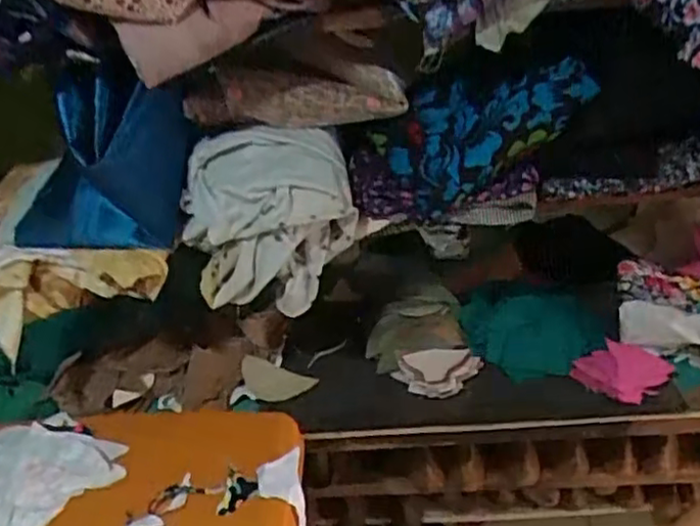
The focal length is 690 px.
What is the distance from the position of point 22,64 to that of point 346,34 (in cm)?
33.0

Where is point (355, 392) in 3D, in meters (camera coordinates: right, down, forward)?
(0.007, 0.173, 0.926)

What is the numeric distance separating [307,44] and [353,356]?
1.466 feet

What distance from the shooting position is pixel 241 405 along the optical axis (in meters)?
0.951

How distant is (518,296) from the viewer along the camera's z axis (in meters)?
0.984

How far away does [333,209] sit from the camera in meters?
0.756

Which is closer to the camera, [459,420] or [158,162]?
[158,162]

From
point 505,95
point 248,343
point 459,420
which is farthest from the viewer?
point 248,343

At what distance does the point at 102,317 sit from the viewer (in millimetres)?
1116

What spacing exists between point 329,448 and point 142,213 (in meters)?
0.388

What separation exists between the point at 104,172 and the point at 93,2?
15.9 centimetres

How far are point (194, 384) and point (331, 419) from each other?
22.9 centimetres

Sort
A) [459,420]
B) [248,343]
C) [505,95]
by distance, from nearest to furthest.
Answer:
[505,95] < [459,420] < [248,343]

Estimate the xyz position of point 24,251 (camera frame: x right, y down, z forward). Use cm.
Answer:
(-36.6, -1.3, 80.0)

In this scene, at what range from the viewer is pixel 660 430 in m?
0.856

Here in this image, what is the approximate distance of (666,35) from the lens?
0.643m

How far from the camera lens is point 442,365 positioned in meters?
0.899

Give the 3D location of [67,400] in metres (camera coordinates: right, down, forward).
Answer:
(-0.391, 0.191, 0.984)

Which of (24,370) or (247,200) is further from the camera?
(24,370)

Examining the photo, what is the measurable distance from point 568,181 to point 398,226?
7.80 inches

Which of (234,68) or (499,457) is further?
(499,457)

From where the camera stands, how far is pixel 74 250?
2.615 feet

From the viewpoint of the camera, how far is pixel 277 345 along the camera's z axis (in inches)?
39.01
